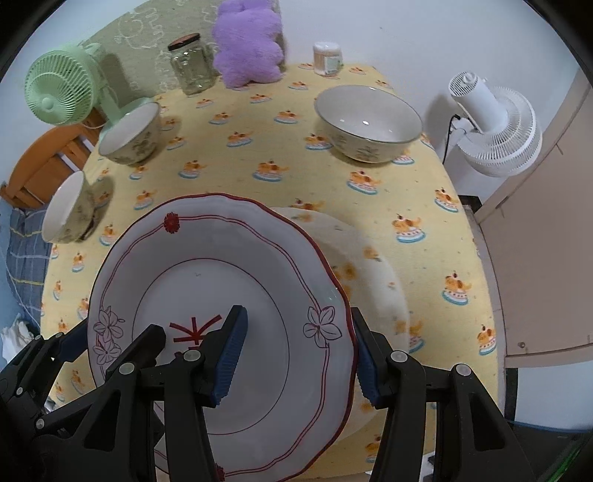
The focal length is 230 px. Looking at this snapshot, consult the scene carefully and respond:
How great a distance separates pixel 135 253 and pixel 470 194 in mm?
1399

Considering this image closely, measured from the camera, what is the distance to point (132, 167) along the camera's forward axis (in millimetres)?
303

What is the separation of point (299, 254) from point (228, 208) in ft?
0.15

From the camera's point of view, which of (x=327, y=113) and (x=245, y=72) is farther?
(x=245, y=72)

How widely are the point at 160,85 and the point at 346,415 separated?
699mm

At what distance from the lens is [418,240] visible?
8.90 inches

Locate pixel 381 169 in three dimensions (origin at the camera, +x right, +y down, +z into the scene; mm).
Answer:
(111, -108, 264)

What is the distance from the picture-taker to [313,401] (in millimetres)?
89

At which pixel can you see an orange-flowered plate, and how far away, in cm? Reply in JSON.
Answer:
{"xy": [370, 267], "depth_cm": 17.6}

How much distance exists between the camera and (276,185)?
26.0 centimetres

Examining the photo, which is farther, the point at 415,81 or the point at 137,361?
the point at 415,81

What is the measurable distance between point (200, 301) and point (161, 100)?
0.54 metres

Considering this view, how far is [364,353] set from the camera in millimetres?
84

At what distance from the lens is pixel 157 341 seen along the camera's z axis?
116 millimetres

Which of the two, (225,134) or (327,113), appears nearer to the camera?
(327,113)

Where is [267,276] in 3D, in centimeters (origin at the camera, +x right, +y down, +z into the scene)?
(-1.5, 1.2, 12.1)

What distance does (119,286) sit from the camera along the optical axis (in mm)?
122

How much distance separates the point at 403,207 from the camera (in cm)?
24.1
